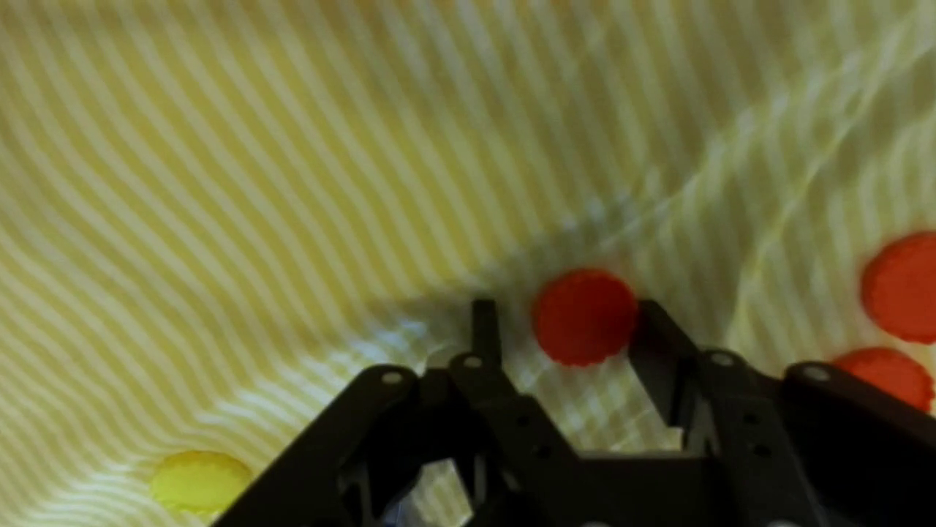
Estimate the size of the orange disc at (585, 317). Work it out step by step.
True size: about 3.0 cm
Edge pixels: (534, 317), (635, 317)
Size in pixels = 635 - 534 = 101 px
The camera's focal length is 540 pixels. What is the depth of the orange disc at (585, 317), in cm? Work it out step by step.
Distance = focal length * true size / size in pixels = 540 * 3.0 / 101 = 16.0 cm
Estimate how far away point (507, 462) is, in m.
0.086
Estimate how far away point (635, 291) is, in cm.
15.8
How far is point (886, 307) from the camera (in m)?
0.153
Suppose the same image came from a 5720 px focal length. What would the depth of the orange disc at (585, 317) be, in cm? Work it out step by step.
Distance = focal length * true size / size in pixels = 5720 * 3.0 / 101 = 169.9 cm
